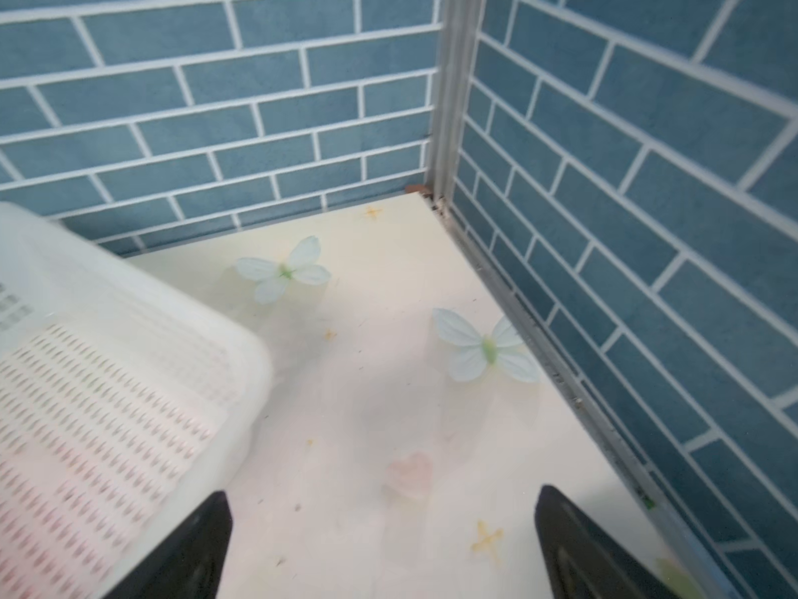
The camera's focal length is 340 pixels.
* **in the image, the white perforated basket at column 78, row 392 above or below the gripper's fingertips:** Above.
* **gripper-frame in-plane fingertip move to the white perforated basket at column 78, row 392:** Left: 27.6 centimeters, then down: 11.4 centimeters.
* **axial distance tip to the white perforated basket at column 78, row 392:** 18.2 centimeters.
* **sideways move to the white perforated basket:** Left: 27.6 centimeters.
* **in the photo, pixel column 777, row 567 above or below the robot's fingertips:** Below.
